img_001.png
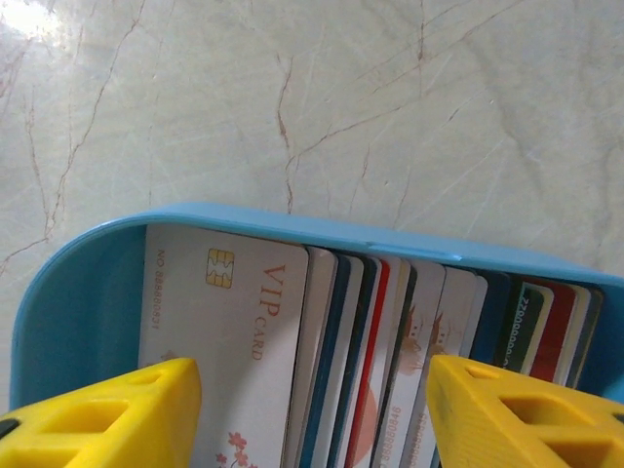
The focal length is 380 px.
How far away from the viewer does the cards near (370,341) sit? Close to 12.0 cm.
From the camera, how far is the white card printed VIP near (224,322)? Looks like 12.0 cm.
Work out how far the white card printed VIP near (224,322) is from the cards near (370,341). They're about 4.6 cm apart.
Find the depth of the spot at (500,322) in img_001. Estimated at 12.2 cm.
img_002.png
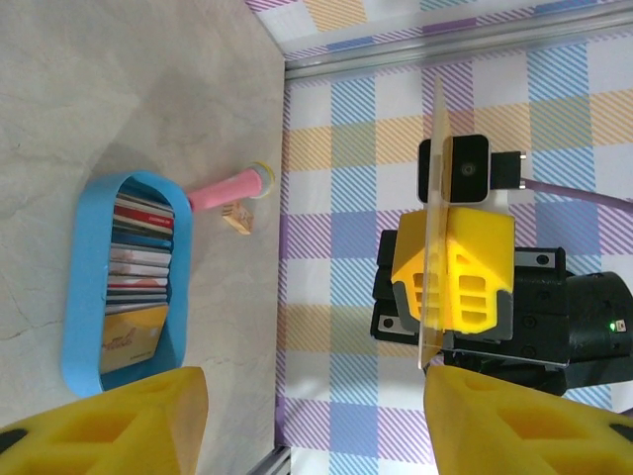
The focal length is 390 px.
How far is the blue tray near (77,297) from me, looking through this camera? 28.9 cm.
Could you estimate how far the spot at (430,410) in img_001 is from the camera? The depth is 9.4 cm.
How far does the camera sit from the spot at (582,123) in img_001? Estimated at 14.1 cm.
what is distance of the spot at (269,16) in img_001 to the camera Estimated at 12.5 cm.
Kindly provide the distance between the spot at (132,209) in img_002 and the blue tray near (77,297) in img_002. Best guess: 8.4 cm.
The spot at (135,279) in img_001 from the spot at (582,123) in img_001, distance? Straight line: 17.1 cm.
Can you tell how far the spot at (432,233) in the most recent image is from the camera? Close to 12.4 cm.
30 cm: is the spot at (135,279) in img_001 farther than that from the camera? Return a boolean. false
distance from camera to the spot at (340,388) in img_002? Around 71.2 cm.
